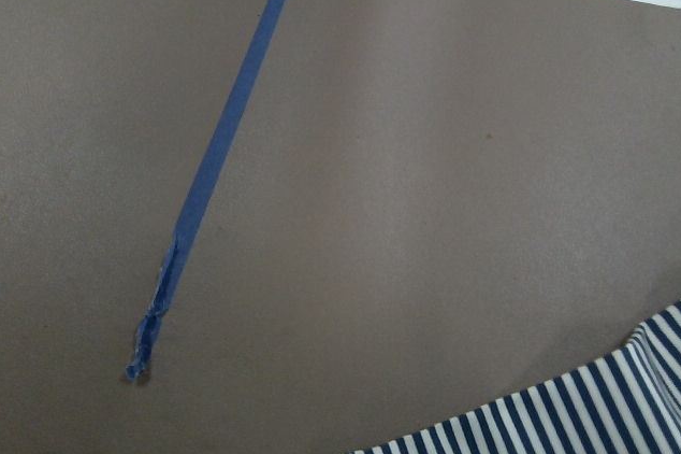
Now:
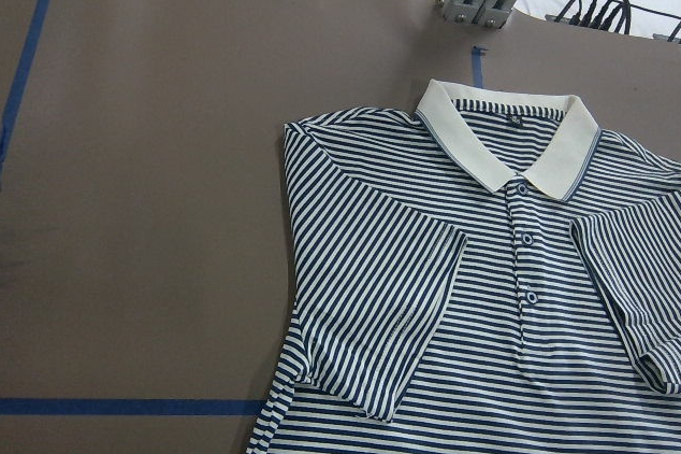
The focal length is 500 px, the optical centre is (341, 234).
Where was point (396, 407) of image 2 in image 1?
out of view
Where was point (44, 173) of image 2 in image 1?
[237, 319]
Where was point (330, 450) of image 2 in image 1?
out of view
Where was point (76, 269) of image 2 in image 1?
out of view
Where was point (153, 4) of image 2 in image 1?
[439, 30]
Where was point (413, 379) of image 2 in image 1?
out of view
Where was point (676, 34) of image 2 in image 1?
out of view
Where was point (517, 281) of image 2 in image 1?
out of view
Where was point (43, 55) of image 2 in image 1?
[263, 99]
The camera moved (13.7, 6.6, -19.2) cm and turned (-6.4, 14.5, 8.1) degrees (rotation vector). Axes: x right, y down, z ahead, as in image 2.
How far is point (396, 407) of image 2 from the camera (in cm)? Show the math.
Match in image 1: out of view, so can't triangulate
Depth ≈ 35.6 cm
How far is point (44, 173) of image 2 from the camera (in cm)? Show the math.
Match in image 1: (237, 319)
Lens distortion: small
Corrected for the turn = (237, 319) rotated by (6.4, -14.5, -8.1) degrees = (108, 291)
Parallax in y = 291 − 173 = 118 px
Pixels from centre = 291 − 234 = 57 px
Depth = (focal length × move down − pixels from centre × move ahead) / parallax = (500 × 6.6 − 57 × (-19.2)) / 118 = (3300 − (-1094.4)) / 118 = 4394.4 / 118 = 37.2 cm
